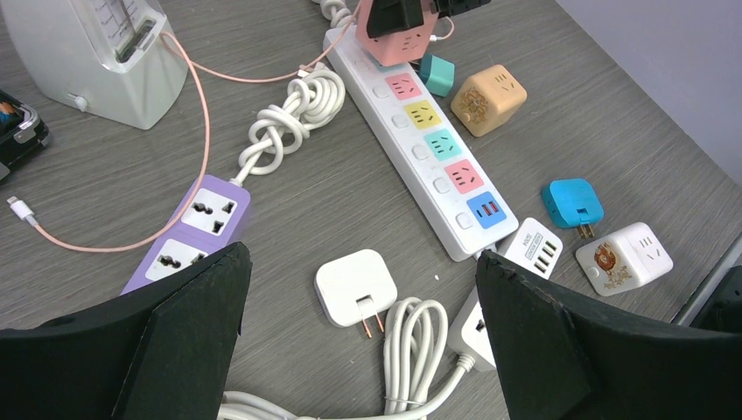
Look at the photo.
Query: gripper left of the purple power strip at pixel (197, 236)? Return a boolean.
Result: False
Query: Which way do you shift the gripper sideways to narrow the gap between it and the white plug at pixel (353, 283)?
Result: Left.
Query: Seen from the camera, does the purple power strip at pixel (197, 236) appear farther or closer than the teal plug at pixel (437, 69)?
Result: Closer.
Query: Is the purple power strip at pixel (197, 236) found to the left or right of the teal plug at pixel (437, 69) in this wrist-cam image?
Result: Left.
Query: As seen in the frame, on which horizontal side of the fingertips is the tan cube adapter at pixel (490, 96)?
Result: Right.
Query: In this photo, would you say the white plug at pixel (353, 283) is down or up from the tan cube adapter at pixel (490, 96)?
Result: Down.
